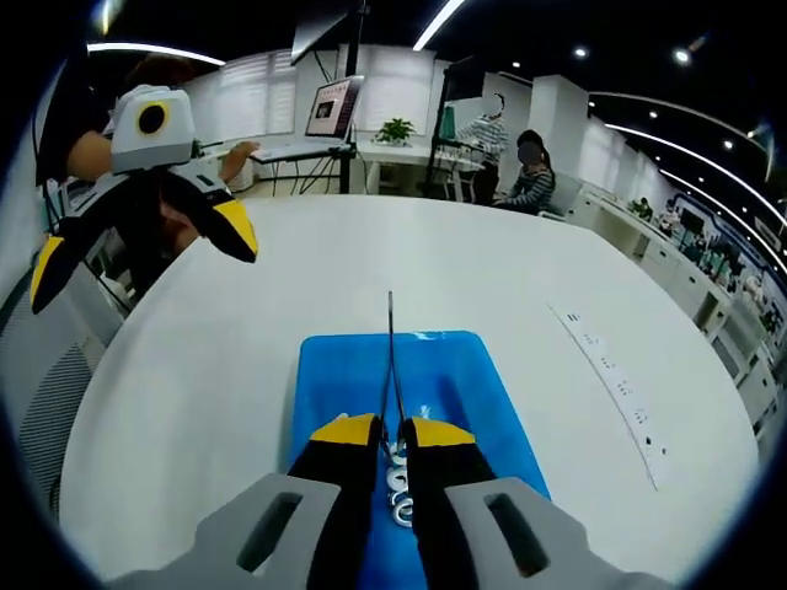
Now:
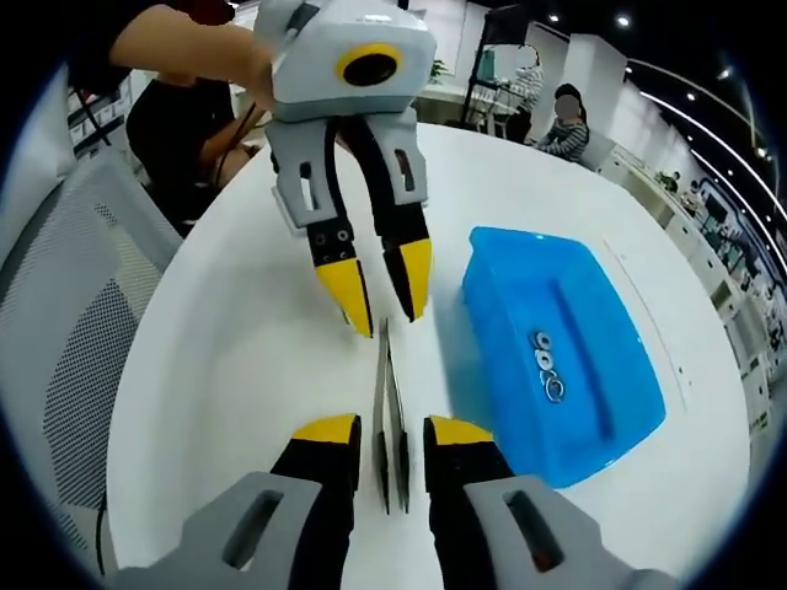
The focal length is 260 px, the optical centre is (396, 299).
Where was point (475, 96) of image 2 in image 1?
[438, 156]
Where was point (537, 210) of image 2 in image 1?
[457, 281]
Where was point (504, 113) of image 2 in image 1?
[470, 170]
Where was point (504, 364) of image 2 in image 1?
hidden
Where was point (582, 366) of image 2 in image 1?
hidden
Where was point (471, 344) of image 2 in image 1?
hidden
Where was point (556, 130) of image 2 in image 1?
[522, 180]
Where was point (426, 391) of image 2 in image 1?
hidden
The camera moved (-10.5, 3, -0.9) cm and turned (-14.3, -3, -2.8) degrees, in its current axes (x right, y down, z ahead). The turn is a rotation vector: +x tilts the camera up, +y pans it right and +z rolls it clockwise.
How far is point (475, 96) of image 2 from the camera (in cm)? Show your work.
In image 1: (438, 156)
Lens distortion: too large to triangulate
Depth by eye ~ 147.6 cm
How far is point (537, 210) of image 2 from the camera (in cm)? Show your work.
In image 1: (457, 281)
Lens distortion: too large to triangulate
Depth by eye ~ 32.0 cm
